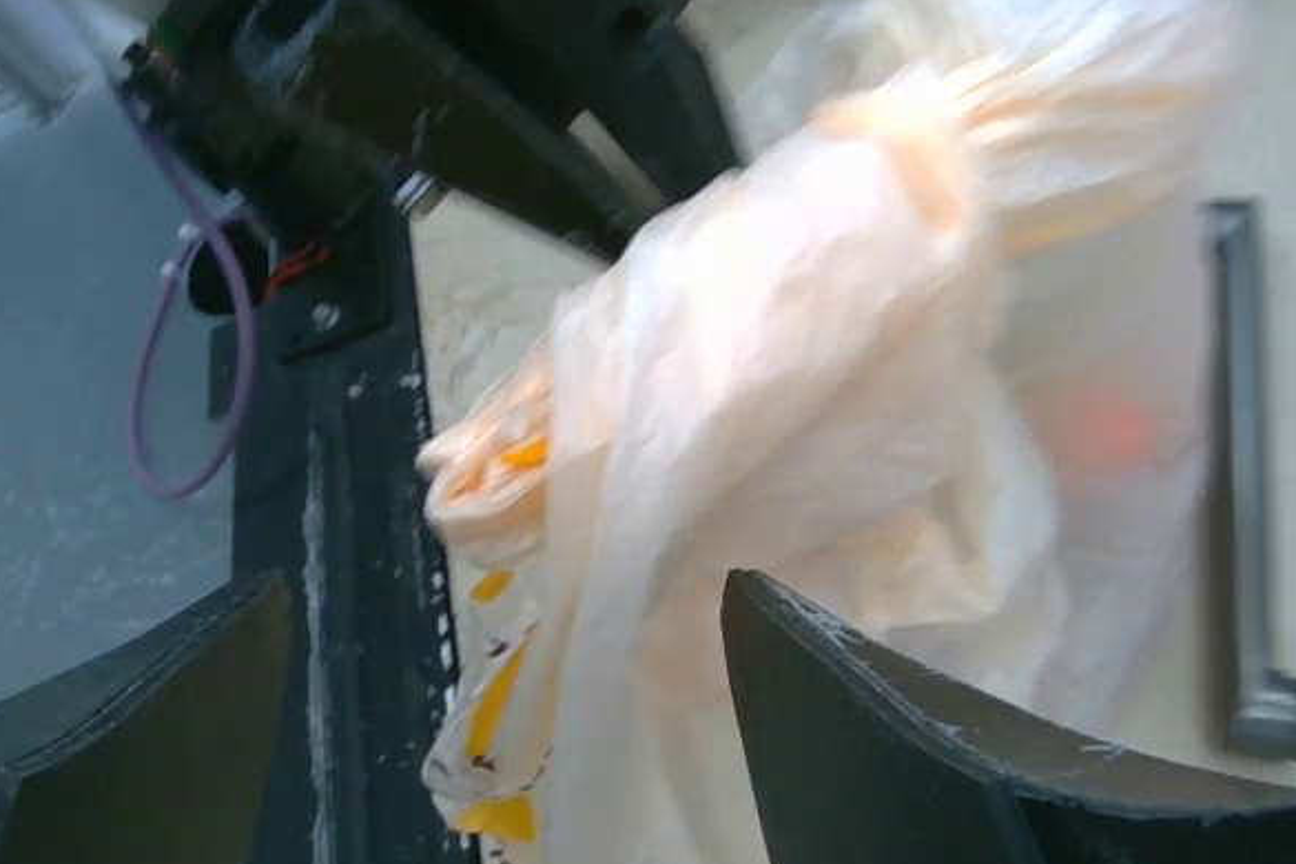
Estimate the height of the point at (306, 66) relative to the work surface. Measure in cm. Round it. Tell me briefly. Its height is 28 cm.
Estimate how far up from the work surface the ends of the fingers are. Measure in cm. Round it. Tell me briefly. The drop is 22 cm.
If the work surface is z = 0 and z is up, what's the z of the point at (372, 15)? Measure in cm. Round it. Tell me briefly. It's 28 cm up.
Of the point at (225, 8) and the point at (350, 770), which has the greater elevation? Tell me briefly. It's the point at (225, 8).
